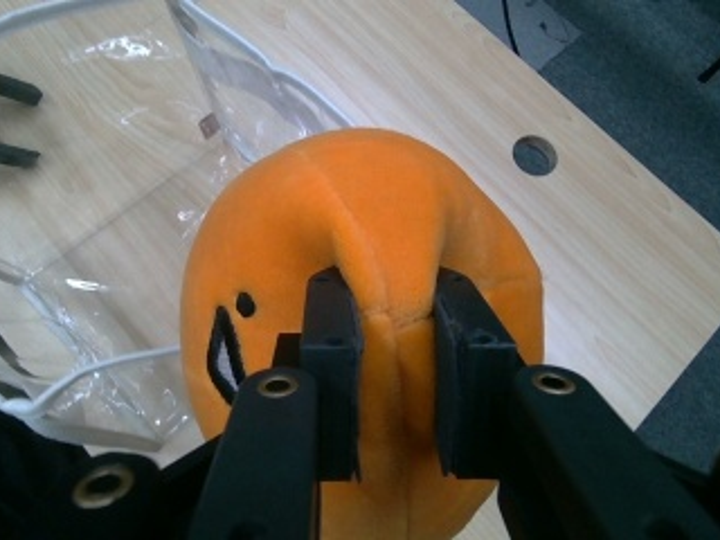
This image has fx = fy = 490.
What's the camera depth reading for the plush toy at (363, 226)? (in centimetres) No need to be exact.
9 cm

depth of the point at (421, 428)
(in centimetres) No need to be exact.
9 cm

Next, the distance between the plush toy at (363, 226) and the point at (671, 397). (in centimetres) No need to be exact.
130 cm

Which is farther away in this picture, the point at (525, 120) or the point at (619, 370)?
the point at (525, 120)

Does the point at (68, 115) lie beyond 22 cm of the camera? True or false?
true

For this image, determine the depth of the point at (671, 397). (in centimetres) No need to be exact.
113 cm

